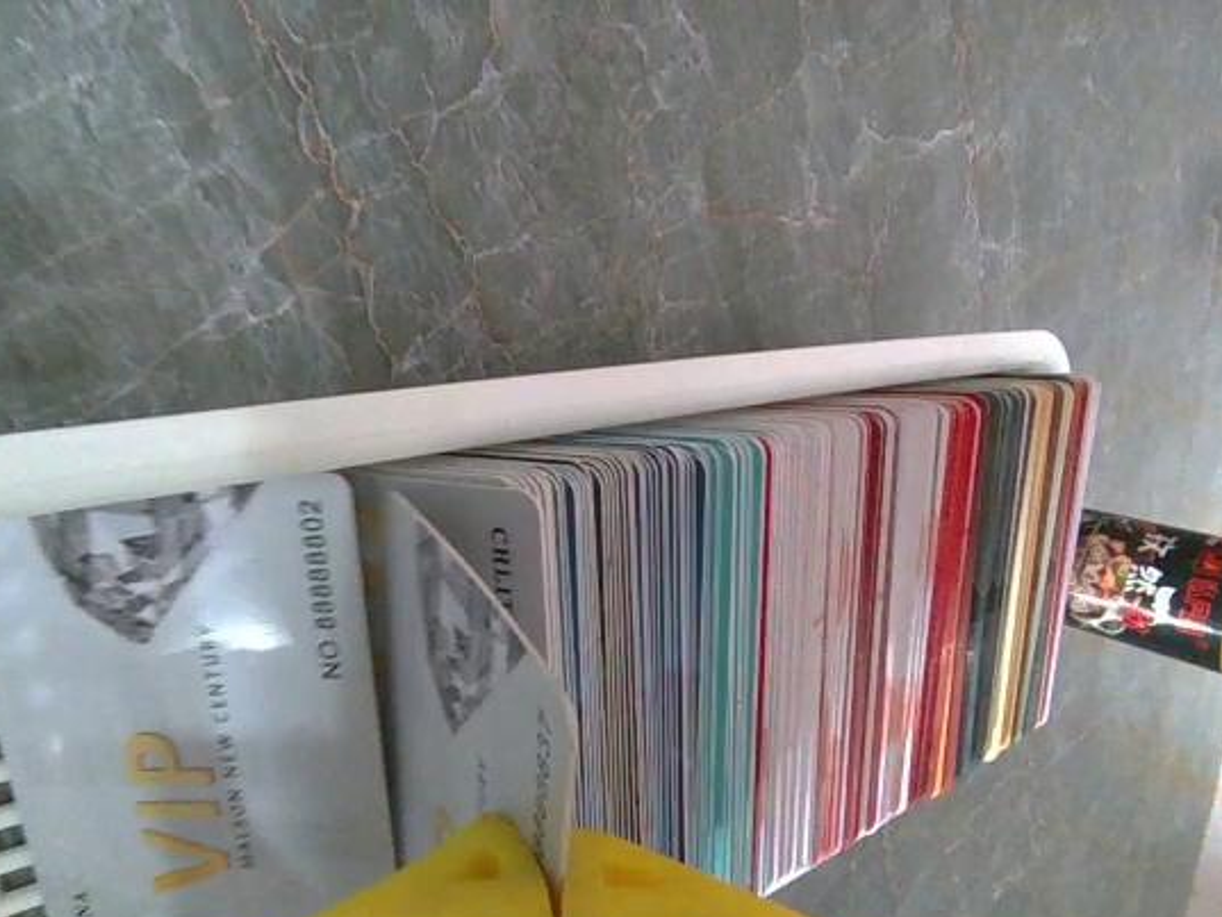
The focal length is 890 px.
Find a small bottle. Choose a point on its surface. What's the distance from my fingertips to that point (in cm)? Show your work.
Where the fingertips would meet: at (568, 873), depth ≈ 9.3 cm
Small bottle: at (1163, 590), depth ≈ 24.3 cm
Forward = object depth − fingertip depth = 24.3 − 9.3 = 15.0 cm
Right of the fingertips ≈ 16.5 cm
Down from the fingertips ≈ -2.1 cm
Total distance = √(forward² + right² + down²) = √(15.0² + 16.5² + (-2.1)²) = 22.4 cm
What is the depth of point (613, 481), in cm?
11.2
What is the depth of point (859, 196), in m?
0.206
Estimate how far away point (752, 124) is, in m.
0.182
